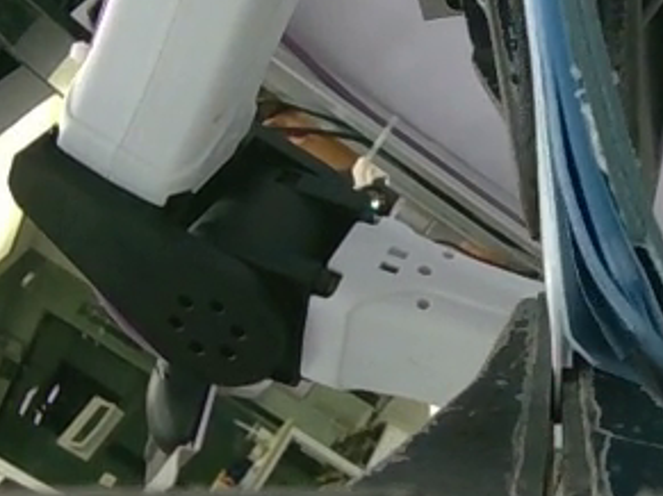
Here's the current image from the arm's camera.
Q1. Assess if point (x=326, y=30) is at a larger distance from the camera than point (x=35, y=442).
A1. no

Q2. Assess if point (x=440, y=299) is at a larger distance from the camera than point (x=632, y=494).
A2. yes

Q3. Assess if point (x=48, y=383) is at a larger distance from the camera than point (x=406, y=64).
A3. yes

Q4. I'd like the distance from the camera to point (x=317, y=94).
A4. 0.766 m

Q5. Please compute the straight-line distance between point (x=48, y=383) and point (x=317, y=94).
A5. 4.374 m

